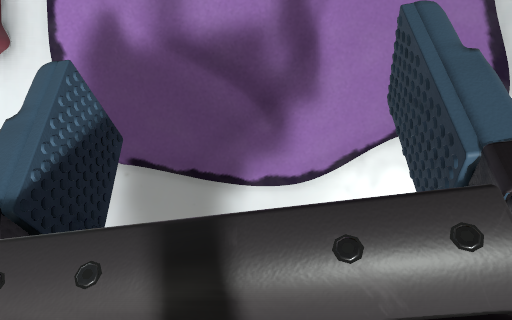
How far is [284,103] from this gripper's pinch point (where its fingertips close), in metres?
0.116

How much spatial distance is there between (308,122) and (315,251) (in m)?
0.186

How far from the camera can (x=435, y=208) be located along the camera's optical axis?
0.064 meters

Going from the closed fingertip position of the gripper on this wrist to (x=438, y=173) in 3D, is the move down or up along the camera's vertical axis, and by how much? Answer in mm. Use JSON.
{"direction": "down", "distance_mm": 28}

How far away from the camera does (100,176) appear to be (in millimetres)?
127

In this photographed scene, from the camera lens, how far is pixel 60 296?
0.217 feet

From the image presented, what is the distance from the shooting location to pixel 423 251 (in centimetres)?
6.1

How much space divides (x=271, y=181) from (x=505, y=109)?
0.175m

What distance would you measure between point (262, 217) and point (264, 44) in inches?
7.48

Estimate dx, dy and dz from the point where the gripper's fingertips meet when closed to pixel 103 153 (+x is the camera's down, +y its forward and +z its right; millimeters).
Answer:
(23, 2, -45)

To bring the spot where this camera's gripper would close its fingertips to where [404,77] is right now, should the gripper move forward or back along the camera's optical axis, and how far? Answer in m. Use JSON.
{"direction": "back", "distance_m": 0.018}

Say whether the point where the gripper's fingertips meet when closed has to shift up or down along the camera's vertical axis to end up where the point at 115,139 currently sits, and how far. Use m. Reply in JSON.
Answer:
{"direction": "down", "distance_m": 0.018}

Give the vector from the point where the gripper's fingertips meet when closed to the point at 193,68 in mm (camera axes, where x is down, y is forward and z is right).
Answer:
(-30, 115, -33)

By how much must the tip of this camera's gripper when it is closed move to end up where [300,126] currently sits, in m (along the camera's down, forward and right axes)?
(0.005, 0.117, 0.032)

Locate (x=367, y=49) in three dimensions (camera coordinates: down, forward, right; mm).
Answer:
(-65, 236, 65)

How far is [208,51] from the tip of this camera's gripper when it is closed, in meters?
0.125

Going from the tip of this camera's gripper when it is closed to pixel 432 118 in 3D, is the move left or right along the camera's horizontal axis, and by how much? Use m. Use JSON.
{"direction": "right", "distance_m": 0.046}

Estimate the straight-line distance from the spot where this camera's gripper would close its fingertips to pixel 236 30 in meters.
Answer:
0.125

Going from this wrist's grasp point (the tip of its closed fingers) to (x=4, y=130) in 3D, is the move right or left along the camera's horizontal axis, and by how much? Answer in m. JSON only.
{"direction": "left", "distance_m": 0.060}

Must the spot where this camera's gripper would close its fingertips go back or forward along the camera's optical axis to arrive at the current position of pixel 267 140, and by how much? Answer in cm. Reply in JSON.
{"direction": "forward", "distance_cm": 11.8}
